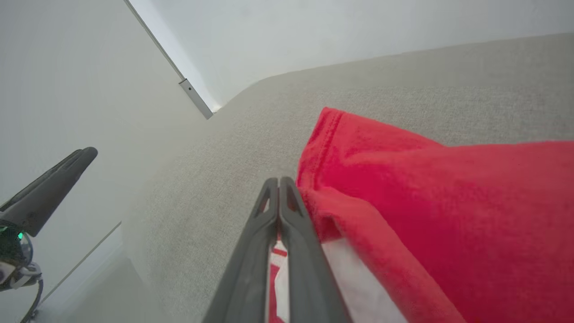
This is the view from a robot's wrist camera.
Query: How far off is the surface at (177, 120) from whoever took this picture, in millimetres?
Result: 1138 millimetres
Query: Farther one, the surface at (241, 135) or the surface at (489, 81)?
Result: the surface at (241, 135)
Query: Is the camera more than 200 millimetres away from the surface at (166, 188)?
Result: yes
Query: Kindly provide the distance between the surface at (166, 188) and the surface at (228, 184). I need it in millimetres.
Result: 149 millimetres
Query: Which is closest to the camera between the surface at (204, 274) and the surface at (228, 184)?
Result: the surface at (204, 274)
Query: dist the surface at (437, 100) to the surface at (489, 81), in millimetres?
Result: 50 millimetres
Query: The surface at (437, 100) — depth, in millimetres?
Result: 213 millimetres
